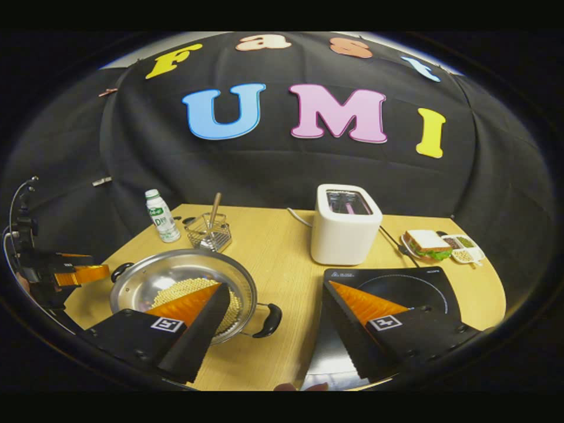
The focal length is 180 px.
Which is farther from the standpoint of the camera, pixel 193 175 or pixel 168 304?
pixel 193 175

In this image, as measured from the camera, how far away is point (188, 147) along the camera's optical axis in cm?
67.1

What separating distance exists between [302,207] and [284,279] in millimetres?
467

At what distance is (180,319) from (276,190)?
70.2cm

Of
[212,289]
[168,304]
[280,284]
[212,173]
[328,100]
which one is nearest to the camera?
[168,304]

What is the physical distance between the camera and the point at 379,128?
1.710ft

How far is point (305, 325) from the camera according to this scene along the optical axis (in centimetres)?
23.3

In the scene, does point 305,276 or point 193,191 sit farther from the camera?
point 193,191

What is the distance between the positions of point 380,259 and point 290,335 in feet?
0.954

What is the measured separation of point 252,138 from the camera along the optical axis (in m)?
0.641

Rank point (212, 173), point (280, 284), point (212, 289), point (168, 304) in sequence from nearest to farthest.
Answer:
point (168, 304)
point (212, 289)
point (280, 284)
point (212, 173)

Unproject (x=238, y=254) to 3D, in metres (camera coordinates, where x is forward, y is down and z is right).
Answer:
(0.429, 0.123, -0.109)

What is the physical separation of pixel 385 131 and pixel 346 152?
21.0 cm

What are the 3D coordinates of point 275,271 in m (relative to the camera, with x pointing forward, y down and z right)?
(0.375, 0.149, -0.014)

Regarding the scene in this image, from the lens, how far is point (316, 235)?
356 mm

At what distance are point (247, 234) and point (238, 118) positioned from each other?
50.9 centimetres

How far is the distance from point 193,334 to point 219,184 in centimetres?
78.7

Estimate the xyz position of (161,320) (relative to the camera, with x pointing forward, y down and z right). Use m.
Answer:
(0.058, 0.065, -0.065)

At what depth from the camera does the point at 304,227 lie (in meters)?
0.543

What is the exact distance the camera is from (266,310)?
0.256 metres

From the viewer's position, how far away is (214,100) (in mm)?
540

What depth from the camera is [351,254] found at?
33.7 cm
